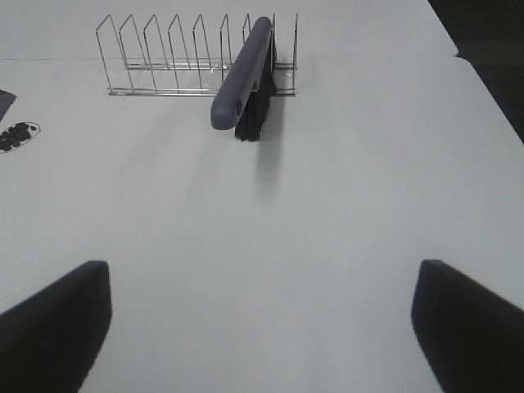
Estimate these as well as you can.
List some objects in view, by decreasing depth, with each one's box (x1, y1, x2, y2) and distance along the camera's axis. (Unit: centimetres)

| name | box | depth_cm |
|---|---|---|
| metal wire rack | [95, 13, 298, 97] | 73.2 |
| dark blue brush | [210, 17, 276, 142] | 42.7 |

